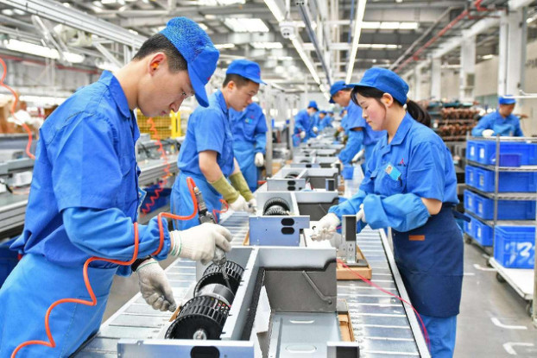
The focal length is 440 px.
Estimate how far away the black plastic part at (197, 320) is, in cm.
112.3
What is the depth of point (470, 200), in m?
5.80
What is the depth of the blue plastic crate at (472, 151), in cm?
566.4
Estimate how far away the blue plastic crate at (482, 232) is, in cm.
523.8
